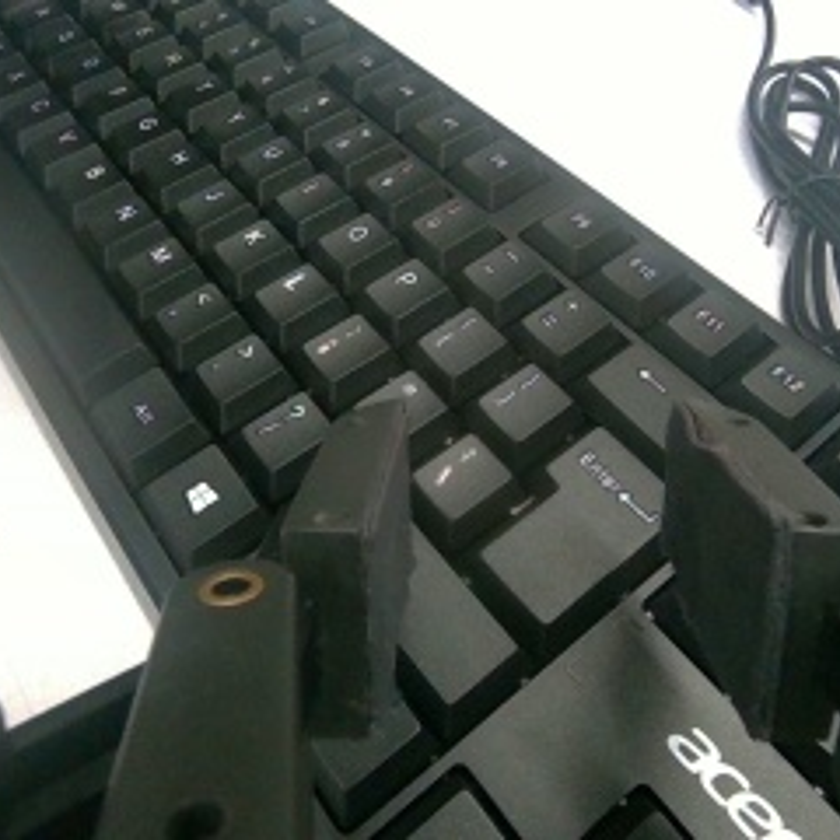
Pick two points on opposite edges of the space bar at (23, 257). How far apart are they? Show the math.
True size ~ 1.6 cm
Edge pixels: (2, 272), (63, 231)
Apparent size = sqrt((63 - 2)**2 + (272 - 231)**2) = 73 px
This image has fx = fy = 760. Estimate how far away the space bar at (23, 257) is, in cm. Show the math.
Distance from the camera = focal length * true size / apparent size = 760 * 1.6 / 73 = 16.7 cm
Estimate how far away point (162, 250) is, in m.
0.17
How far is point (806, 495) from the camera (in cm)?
7.3
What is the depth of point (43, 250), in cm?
17.5
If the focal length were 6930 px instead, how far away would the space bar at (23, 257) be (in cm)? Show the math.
Distance from the camera = focal length * true size / apparent size = 6930 * 1.6 / 73 = 151.9 cm
